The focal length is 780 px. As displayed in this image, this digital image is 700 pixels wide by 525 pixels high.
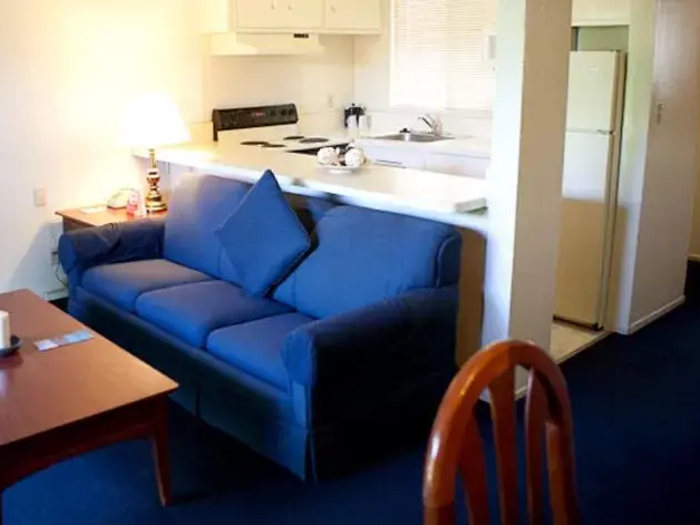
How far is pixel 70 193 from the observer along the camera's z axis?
471cm

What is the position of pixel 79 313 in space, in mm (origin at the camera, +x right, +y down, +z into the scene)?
(-1377, 261, 3994)

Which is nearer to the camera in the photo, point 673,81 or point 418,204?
point 418,204

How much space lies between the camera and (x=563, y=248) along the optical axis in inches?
170

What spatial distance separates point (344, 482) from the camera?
278 centimetres

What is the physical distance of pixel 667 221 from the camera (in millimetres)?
4368

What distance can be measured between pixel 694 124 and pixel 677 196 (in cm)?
43

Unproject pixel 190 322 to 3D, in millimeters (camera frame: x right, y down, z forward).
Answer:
(-654, 246, 3199)

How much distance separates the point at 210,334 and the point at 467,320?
1.13 metres

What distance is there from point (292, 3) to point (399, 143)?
3.82 feet

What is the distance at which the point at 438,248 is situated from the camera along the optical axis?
9.91 feet

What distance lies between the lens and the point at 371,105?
6139 millimetres

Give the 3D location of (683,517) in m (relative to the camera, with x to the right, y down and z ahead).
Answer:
(1.11, 0.85, 2.57)

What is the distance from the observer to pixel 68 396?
2445 millimetres

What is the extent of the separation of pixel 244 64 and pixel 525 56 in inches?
111

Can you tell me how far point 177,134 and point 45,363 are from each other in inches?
85.0

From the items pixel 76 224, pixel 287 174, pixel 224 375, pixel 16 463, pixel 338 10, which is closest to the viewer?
pixel 16 463

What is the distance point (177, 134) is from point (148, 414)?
240cm

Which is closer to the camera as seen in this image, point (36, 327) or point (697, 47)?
point (36, 327)

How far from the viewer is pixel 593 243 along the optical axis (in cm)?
417

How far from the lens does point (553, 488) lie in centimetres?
119

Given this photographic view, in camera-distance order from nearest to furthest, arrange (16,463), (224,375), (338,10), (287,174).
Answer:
(16,463), (224,375), (287,174), (338,10)
